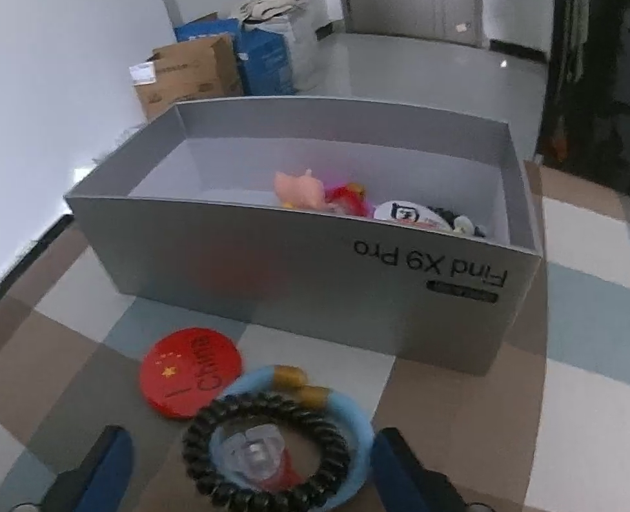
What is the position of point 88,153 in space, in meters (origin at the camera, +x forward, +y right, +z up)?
(0.953, -0.608, 0.311)

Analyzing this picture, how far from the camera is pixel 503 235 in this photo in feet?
0.50

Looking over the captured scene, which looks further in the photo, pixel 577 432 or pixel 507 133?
pixel 507 133

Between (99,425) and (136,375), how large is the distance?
27 millimetres

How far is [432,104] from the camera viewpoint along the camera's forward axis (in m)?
1.33

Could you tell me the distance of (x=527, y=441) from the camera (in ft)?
0.38

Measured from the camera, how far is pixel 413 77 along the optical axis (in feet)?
5.13

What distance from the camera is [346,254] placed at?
12.1cm

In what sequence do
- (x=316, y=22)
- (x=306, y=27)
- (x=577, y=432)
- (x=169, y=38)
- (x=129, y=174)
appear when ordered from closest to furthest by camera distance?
1. (x=577, y=432)
2. (x=129, y=174)
3. (x=169, y=38)
4. (x=306, y=27)
5. (x=316, y=22)

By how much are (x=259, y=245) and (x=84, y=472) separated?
0.09 metres

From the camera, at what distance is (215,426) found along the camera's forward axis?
118 millimetres

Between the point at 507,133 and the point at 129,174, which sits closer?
the point at 507,133

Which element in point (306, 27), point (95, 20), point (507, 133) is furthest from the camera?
point (306, 27)

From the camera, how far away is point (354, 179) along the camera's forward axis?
20.9cm

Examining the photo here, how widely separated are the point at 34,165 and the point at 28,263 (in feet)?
0.84

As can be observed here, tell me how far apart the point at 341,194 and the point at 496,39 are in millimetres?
2343

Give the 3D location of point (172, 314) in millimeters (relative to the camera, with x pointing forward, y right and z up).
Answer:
(173, -65, -26)

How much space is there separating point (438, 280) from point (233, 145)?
148mm

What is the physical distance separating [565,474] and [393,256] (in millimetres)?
100

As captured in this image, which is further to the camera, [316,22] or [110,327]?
[316,22]

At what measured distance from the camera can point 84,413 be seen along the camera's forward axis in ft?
0.44

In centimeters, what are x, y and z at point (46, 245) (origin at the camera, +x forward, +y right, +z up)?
(83.6, -66.4, 5.4)

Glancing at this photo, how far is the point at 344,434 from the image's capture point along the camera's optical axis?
4.85 inches
